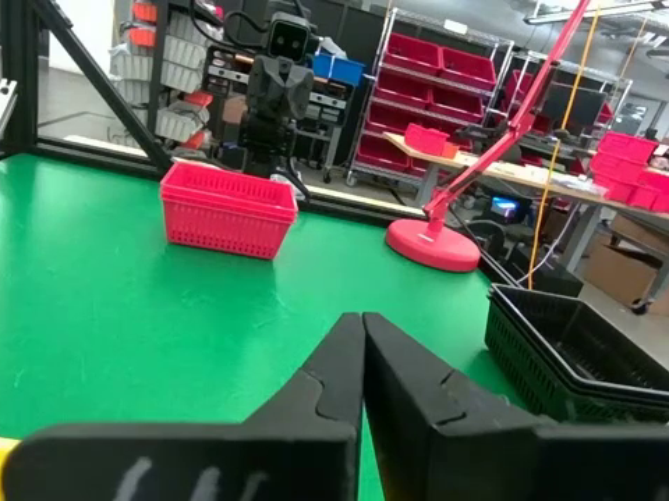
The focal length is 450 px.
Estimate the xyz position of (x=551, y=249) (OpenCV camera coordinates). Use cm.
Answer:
(145.0, -0.4, 308.5)

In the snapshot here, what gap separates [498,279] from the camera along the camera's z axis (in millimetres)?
646

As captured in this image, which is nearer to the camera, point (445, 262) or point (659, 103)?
point (445, 262)

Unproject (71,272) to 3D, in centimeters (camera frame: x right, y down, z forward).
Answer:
(-23.6, 1.9, 39.2)

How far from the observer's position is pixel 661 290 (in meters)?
3.00

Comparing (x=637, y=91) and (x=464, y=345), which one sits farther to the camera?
(x=637, y=91)

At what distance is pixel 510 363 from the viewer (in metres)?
0.41

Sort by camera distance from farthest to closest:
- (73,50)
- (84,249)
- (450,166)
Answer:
(450,166), (73,50), (84,249)

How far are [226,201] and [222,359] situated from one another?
0.19m

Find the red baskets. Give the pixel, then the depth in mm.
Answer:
(227,208), 481 mm

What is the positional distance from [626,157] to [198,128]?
2454mm

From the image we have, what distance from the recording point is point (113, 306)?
0.36 metres

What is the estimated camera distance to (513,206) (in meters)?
3.48

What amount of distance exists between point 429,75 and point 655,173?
6.778 ft

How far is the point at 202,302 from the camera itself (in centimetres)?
40.3

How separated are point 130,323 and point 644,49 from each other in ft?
17.29

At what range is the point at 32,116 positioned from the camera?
25.23 inches

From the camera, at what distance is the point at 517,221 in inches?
139.21
